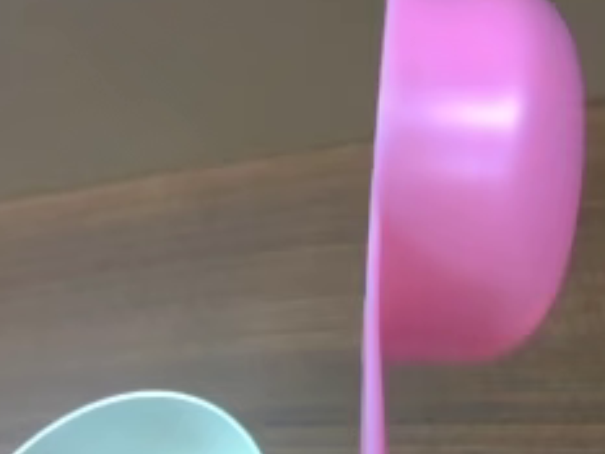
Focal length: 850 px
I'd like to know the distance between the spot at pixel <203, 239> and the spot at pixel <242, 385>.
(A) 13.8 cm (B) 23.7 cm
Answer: A
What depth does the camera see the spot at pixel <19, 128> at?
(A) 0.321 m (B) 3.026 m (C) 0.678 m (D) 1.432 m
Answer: C
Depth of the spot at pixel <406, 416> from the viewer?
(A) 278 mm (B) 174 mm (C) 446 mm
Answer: C
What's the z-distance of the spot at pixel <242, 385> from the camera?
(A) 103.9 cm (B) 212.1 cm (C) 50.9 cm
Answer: C
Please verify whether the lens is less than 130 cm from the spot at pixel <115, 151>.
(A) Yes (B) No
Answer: A
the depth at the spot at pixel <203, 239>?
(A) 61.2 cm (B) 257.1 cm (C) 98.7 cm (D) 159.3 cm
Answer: A
